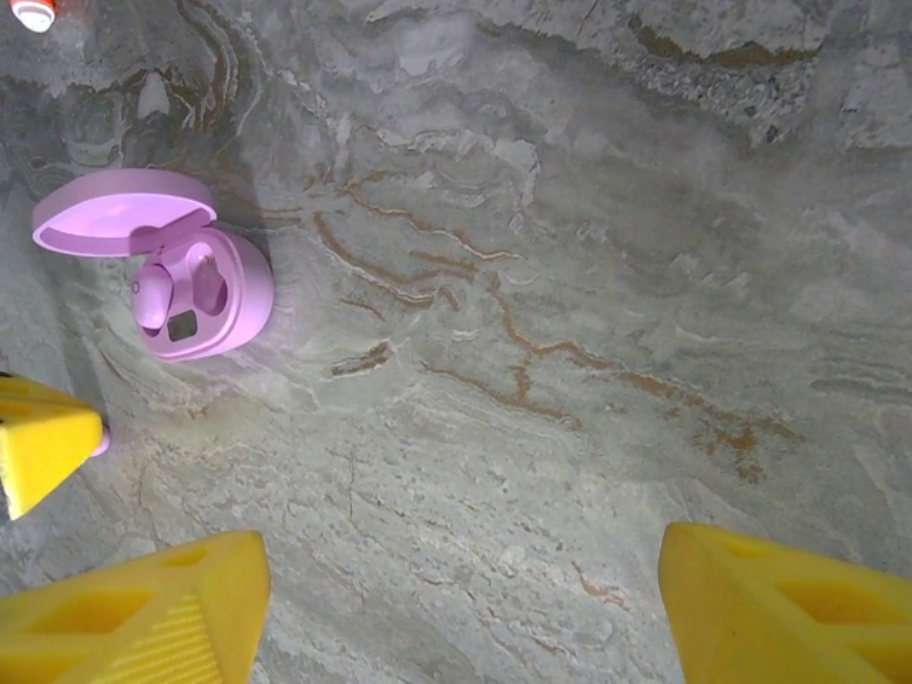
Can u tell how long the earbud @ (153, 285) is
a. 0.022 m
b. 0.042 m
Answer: a
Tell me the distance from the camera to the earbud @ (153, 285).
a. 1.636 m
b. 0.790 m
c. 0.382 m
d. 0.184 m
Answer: d
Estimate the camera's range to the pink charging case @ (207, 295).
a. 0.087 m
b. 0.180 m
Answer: b
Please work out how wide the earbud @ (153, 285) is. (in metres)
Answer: 0.013 m
